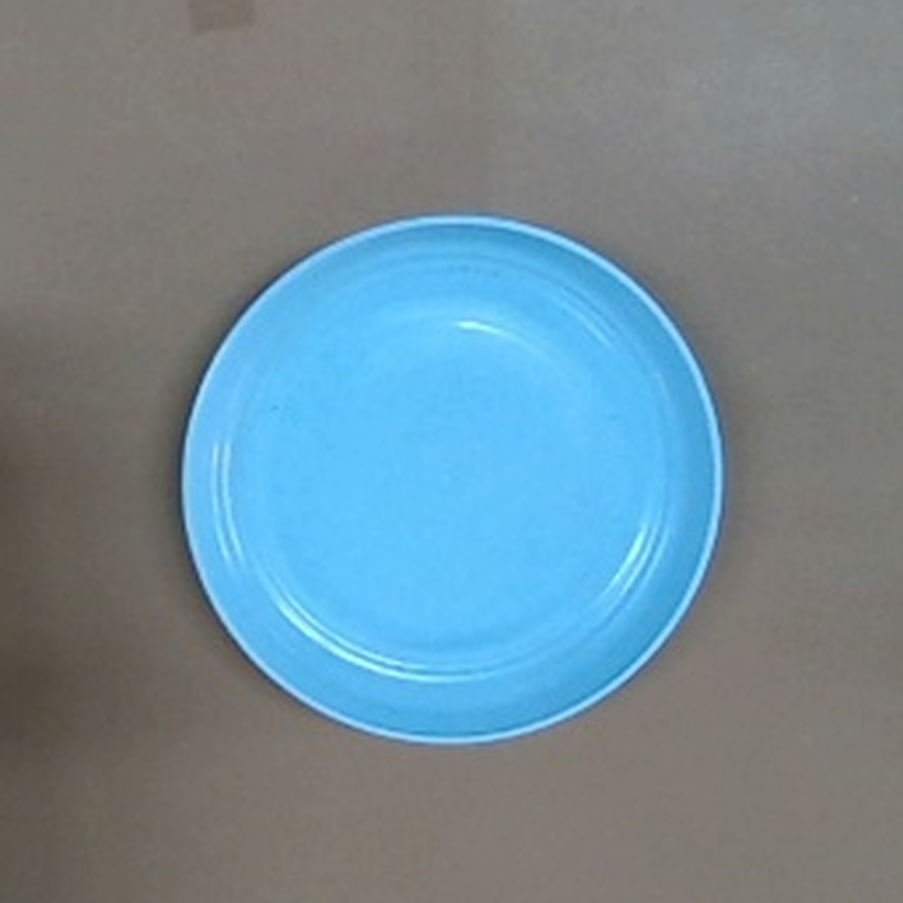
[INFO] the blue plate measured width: 19.9 centimetres
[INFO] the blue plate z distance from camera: 51.2 centimetres
